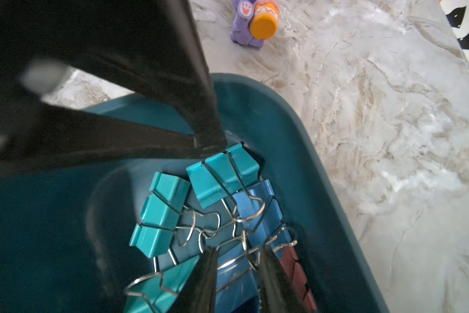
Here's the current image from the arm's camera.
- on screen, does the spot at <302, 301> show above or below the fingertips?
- The spot at <302, 301> appears below the fingertips in the photo.
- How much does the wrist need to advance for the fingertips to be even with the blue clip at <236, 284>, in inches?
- Something like 0.4 inches.
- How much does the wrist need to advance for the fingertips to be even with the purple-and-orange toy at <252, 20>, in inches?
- Something like 5.0 inches.
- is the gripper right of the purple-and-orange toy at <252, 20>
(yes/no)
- No
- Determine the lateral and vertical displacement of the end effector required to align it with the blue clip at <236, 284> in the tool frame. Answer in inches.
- To center the blue clip at <236, 284> on the tool axis, the gripper moves 0.1 inches left and 1.8 inches down.
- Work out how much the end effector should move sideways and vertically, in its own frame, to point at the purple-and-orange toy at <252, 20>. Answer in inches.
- It's 0.4 inches right and 4.5 inches up in the gripper's frame.
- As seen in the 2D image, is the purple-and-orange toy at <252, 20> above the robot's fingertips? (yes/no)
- Yes.
